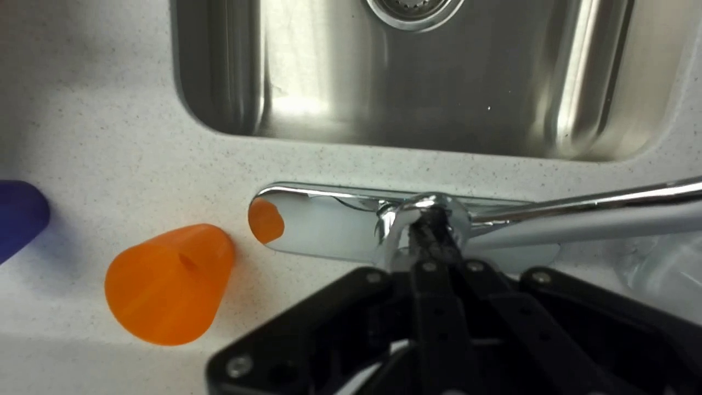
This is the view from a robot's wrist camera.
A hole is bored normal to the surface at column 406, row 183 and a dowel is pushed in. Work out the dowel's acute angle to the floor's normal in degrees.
0°
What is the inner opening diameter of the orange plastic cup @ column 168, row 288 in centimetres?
7 cm
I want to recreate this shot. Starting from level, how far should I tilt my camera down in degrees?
74°
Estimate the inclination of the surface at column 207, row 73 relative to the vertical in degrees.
2°
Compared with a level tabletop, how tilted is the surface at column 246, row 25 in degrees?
47°
